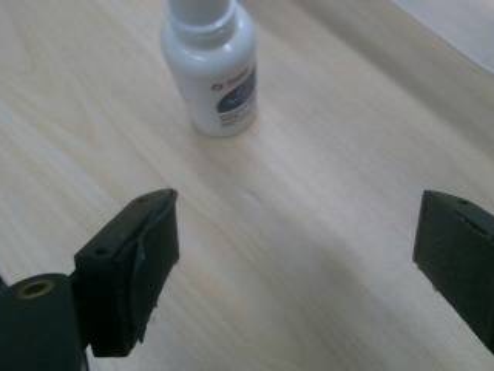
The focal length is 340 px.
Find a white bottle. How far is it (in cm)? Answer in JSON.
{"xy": [207, 33], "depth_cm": 9.3}
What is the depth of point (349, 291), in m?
0.134
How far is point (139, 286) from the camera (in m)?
0.070
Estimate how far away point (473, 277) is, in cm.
7.5
